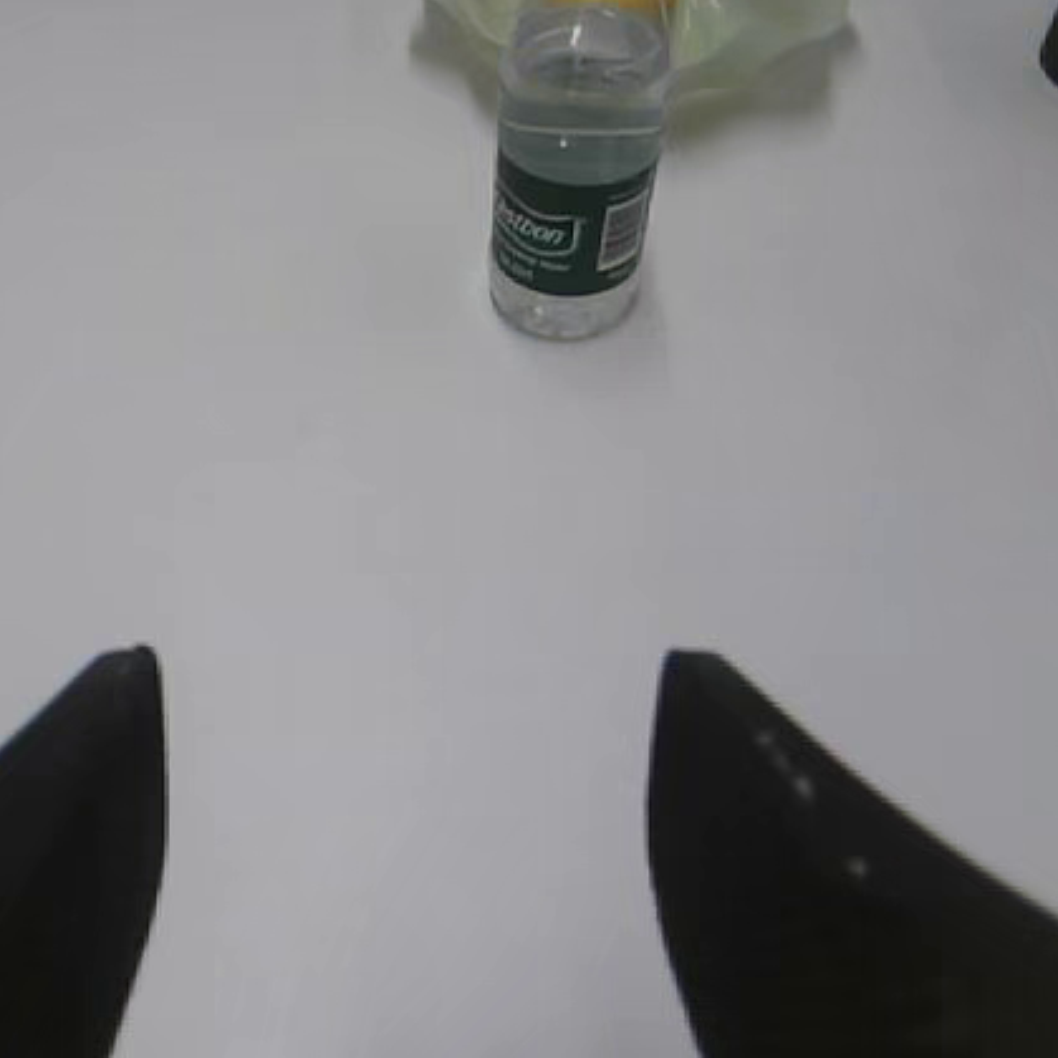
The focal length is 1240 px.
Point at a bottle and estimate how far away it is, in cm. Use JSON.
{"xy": [587, 54], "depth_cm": 40.1}
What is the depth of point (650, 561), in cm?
40.9
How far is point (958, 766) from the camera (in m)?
0.360
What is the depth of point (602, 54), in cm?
40.2
